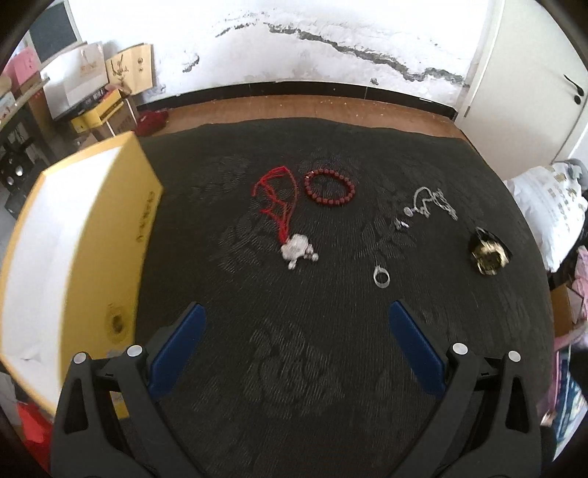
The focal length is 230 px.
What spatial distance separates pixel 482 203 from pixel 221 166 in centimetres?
44.8

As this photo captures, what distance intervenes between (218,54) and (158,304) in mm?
1494

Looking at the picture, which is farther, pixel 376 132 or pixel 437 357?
pixel 376 132

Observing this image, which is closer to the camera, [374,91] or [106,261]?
[106,261]

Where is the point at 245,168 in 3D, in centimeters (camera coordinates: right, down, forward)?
(-7.1, -10.1, 30.9)

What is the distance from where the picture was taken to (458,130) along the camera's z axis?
1.28 meters

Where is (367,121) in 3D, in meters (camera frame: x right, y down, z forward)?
(0.437, -0.705, 1.182)

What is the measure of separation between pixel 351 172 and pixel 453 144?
31.2 cm

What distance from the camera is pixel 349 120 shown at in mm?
1173

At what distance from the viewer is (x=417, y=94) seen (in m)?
1.25

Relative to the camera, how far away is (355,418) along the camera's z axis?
0.16m

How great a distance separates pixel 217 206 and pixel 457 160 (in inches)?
17.94

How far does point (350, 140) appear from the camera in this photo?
35.1cm

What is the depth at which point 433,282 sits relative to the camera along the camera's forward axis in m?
0.23

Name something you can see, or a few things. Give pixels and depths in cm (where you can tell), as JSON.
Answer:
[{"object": "silver pendant", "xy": [294, 246], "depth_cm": 24.3}, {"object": "open yellow box", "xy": [139, 228], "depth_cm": 22.4}, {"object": "black-and-gold watch", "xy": [487, 254], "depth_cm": 21.2}, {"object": "red bead bracelet", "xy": [329, 188]}, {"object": "ring", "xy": [381, 276]}, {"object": "dark patterned cloth", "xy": [294, 368], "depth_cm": 18.5}]

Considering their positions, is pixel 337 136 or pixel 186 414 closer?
pixel 186 414

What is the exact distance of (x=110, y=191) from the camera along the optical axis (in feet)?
0.54

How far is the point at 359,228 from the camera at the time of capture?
263 millimetres
